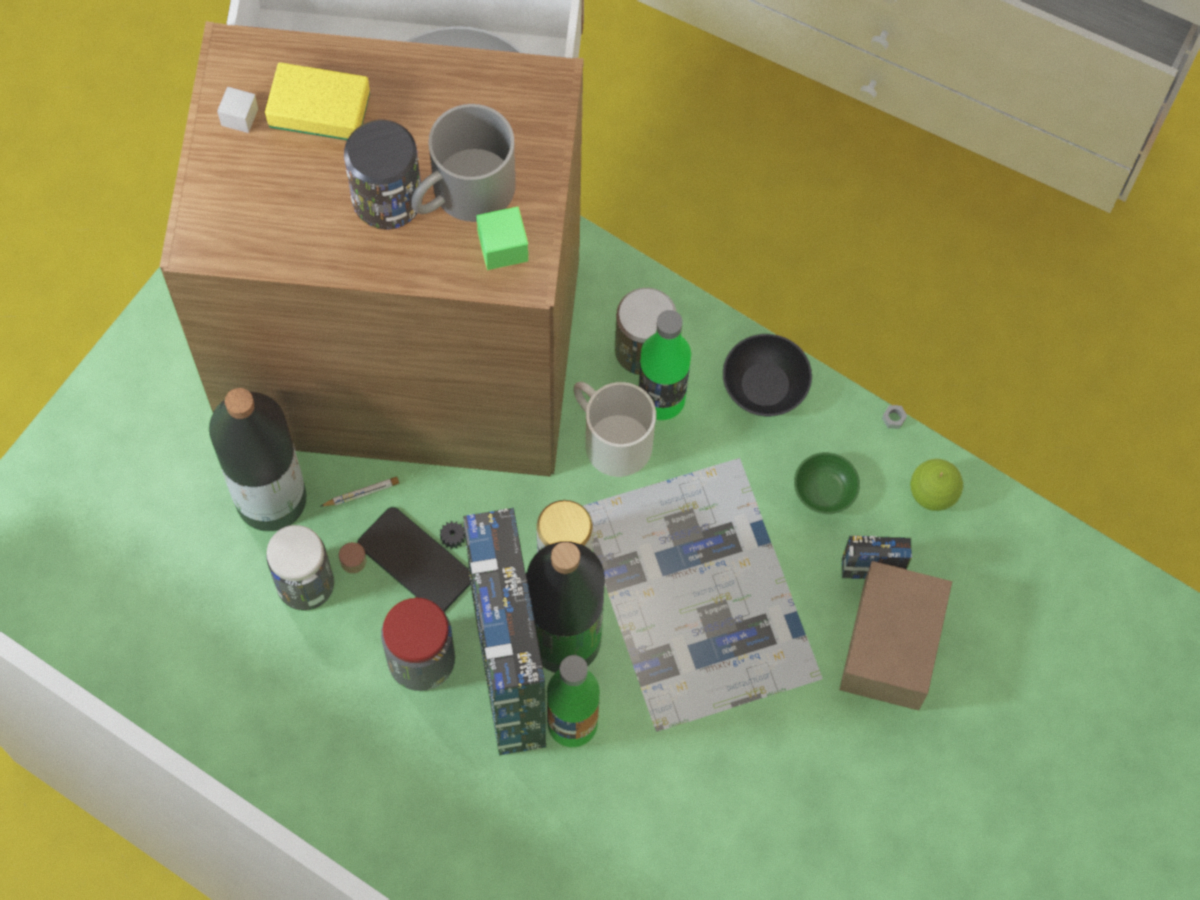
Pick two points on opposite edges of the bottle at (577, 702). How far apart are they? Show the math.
Actual size ~ 5.7 cm
Edge pixels: (547, 702), (598, 702)
Size in the image = 598 - 547 = 51 px
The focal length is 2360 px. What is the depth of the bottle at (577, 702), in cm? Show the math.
Depth = focal length * actual size / size in the image = 2360 * 5.7 / 51 = 263.8 cm
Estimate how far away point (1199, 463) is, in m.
3.782
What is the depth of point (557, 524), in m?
2.755
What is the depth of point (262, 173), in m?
2.499
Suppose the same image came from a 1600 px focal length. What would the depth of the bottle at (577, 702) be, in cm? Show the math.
Depth = focal length * actual size / size in the image = 1600 * 5.7 / 51 = 178.8 cm
